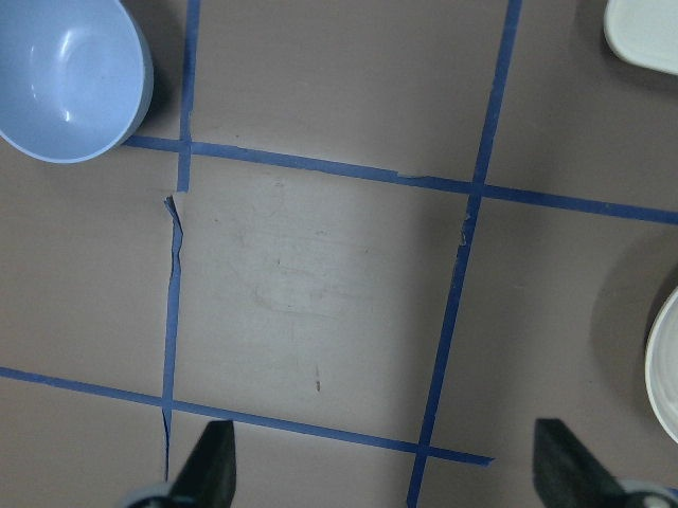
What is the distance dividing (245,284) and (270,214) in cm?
6.6

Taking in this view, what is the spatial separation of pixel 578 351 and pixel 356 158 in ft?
0.813

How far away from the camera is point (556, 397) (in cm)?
42.5

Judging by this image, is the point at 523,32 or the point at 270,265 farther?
the point at 270,265

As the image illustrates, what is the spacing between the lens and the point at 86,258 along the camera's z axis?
17.19 inches

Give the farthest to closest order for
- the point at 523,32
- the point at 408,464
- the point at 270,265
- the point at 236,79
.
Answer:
the point at 408,464 > the point at 270,265 > the point at 236,79 > the point at 523,32

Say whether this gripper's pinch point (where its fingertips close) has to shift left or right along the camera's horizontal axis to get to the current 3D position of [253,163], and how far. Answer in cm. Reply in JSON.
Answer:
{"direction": "left", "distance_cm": 8.5}

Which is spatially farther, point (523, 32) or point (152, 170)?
point (152, 170)

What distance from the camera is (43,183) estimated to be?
0.425 m

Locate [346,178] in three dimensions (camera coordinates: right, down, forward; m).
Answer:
(0.004, -0.063, 0.400)

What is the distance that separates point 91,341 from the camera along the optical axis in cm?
45.4

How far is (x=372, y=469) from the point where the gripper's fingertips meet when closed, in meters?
0.329

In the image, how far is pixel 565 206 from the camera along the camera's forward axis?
1.278 feet

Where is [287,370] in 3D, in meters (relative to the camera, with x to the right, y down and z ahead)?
(-0.049, 0.104, 0.443)

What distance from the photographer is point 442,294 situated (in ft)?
1.359

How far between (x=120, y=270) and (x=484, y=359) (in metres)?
0.329

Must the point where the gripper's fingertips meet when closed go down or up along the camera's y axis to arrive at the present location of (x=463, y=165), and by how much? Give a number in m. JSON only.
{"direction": "up", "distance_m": 0.129}

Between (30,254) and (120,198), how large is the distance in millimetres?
104

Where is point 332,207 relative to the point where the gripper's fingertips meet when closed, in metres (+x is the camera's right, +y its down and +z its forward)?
(-0.020, -0.097, 0.247)

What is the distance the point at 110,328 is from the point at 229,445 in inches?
14.13

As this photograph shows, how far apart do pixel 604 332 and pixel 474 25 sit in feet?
0.880

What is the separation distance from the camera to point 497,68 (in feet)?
1.221

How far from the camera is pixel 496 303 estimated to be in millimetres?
412

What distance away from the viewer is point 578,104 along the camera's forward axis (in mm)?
372

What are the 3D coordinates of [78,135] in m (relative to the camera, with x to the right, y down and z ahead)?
(-0.210, -0.096, 0.392)

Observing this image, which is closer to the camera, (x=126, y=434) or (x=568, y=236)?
(x=568, y=236)

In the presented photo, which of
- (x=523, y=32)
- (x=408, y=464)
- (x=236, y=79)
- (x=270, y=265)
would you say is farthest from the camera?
(x=408, y=464)
